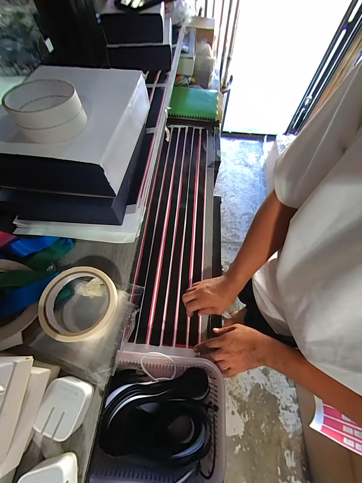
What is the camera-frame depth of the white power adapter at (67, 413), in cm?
21.2
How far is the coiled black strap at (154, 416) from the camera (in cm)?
40.2
